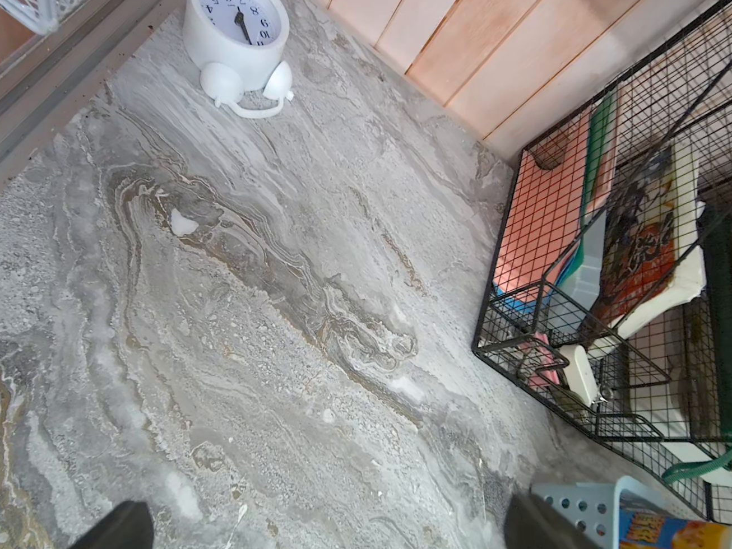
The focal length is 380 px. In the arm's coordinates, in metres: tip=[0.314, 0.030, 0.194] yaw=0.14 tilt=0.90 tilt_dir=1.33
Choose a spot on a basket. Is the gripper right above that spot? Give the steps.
Basket: pixel (684, 259)
Spot straight below the gripper: (212, 469)
Offset right in the picture ≈ 0.372 m
Offset up in the picture ≈ 0.157 m
Picture right, in the arm's axes = (cos(yaw), sin(yaw)) = (cos(0.14), sin(0.14)) = (0.990, 0.140)
Picture up, in the arm's axes = (-sin(yaw), cos(yaw)) = (-0.140, 0.990)
Move = offset right · picture right + offset up · picture up = 0.372 · (0.990, 0.140) + 0.157 · (-0.140, 0.990) = (0.346, 0.208) m
Target = tip + move = (0.314, 0.030) + (0.346, 0.208) = (0.660, 0.238) m
Distance to move = √(0.346² + 0.208²) = 0.404 m
Lined up (within 0.02 m)? 0.404 ≥ 0.02, so no
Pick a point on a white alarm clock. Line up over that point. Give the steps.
White alarm clock: pixel (235, 31)
Spot straight below the gripper: (212, 469)
Offset right in the picture ≈ -0.018 m, ignoring height (the point only appears right of the landing spot because of the viewpoint)
Offset up in the picture ≈ 0.329 m
Picture right, in the arm's axes = (cos(yaw), sin(yaw)) = (cos(0.14), sin(0.14)) = (0.990, 0.140)
Picture up, in the arm's axes = (-sin(yaw), cos(yaw)) = (-0.140, 0.990)
Move = offset right · picture right + offset up · picture up = -0.018 · (0.990, 0.140) + 0.329 · (-0.140, 0.990) = (-0.064, 0.323) m
Target = tip + move = (0.314, 0.030) + (-0.064, 0.323) = (0.250, 0.353) m
Distance to move = √((-0.064)² + 0.323²) = 0.329 m
Already lined up (within 0.02 m)? 0.329 ≥ 0.02, so no
